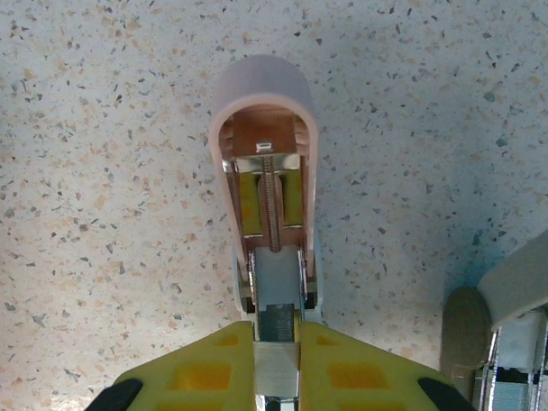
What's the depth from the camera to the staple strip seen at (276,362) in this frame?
9.4 cm

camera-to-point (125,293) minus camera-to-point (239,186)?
4.4 cm

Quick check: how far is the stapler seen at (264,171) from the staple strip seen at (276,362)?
5.2 cm

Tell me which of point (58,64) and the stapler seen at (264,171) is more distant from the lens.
Point (58,64)

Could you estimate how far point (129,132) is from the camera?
13.2 cm

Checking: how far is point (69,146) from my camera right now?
13.2 cm

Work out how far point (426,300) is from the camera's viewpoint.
12.8 cm

